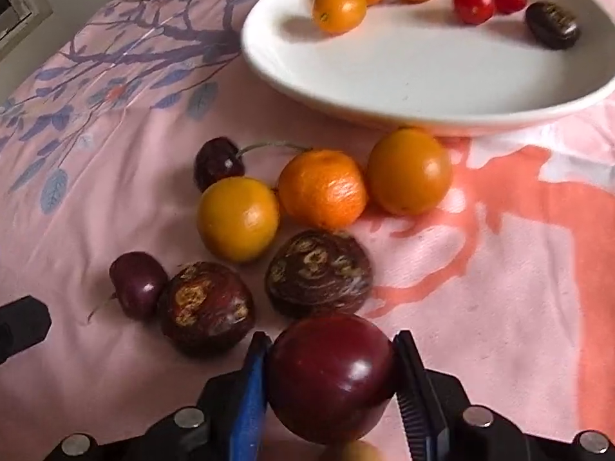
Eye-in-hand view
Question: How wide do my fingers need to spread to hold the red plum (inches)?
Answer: 1.4 inches

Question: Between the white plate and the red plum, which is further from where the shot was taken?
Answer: the white plate

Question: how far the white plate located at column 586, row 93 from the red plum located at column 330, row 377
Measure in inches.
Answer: 7.1 inches

